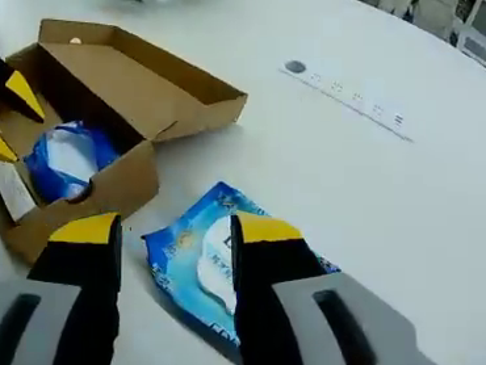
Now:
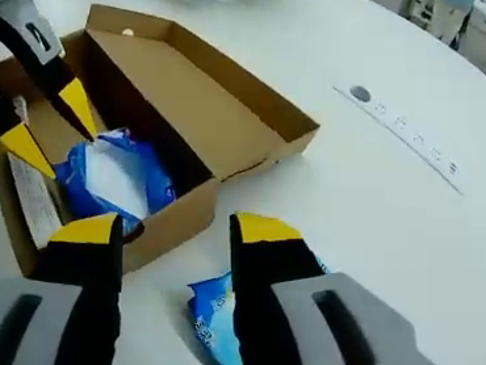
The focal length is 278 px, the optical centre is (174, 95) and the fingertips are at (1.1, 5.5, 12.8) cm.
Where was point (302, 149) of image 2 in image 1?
[235, 117]
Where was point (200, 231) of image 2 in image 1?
[152, 198]
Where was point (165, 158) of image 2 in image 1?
[115, 140]
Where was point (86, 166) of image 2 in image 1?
[48, 153]
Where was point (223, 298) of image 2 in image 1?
[174, 246]
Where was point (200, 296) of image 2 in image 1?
[151, 244]
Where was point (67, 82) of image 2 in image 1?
[8, 76]
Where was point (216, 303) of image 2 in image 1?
[168, 251]
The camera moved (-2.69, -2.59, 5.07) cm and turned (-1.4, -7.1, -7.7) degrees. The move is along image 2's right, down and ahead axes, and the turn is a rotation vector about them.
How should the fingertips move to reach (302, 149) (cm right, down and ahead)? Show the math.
In image 1: (235, 117)
Lens distortion: too large to triangulate
Depth by eye ≈ 28.6 cm
Right of the camera ≈ 14.5 cm
Down from the camera ≈ 6.1 cm
From the fingertips = (right, down, depth) − fingertips = (14.5, 6.1, 28.6) − (1.1, 5.5, 12.8) = (13.4, 0.6, 15.8) cm
Is that point where the fingertips would close? no
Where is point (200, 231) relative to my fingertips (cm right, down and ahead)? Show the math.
In image 1: (152, 198)
Lens distortion: too large to triangulate
Depth by eye ≈ 23.5 cm
Right of the camera ≈ 2.4 cm
Down from the camera ≈ 12.7 cm
From the fingertips = (right, down, depth) − fingertips = (2.4, 12.7, 23.5) − (1.1, 5.5, 12.8) = (1.3, 7.2, 10.7) cm
Is that point where the fingertips would close? no
